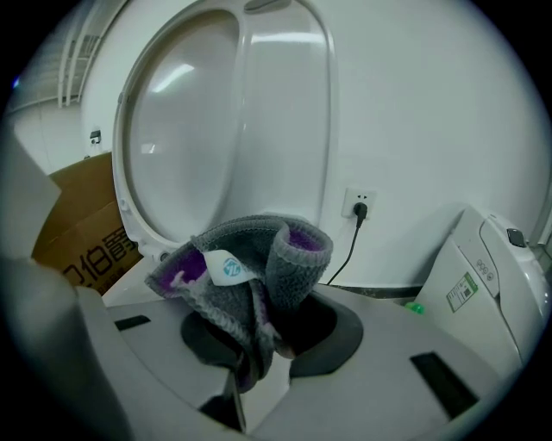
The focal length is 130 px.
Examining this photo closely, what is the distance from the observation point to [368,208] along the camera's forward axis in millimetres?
305

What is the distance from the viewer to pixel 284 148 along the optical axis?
0.872 feet

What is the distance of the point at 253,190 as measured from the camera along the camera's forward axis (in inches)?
12.24

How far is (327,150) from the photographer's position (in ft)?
0.86

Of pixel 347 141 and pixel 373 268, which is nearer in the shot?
pixel 347 141

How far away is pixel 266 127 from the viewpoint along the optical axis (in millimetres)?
247

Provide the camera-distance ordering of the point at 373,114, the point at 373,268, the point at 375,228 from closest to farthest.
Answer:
1. the point at 373,114
2. the point at 375,228
3. the point at 373,268

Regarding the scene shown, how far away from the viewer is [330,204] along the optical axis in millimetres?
318

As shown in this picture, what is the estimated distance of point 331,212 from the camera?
1.073 ft

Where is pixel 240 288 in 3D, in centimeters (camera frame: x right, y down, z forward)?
(-2.2, 4.2, 7.1)

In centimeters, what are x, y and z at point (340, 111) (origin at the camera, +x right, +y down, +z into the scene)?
(14.1, -23.6, 21.9)

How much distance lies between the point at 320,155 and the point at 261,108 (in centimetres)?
16.6

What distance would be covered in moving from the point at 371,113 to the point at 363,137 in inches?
2.43

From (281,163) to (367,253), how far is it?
1.271 feet

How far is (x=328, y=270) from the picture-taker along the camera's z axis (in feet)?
1.36

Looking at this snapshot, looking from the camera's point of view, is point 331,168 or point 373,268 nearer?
point 331,168

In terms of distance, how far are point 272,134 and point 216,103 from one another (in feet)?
0.45
